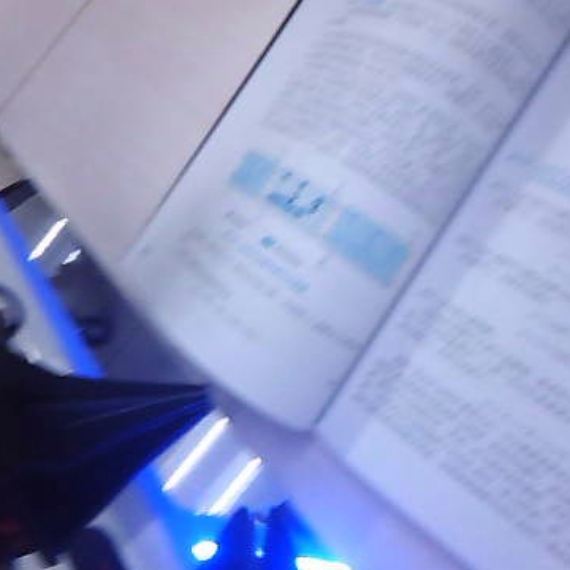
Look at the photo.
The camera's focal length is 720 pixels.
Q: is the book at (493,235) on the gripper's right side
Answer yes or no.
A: Yes
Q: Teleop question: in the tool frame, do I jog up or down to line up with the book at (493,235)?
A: down
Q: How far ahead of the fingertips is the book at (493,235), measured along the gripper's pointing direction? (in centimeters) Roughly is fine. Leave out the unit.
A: 19
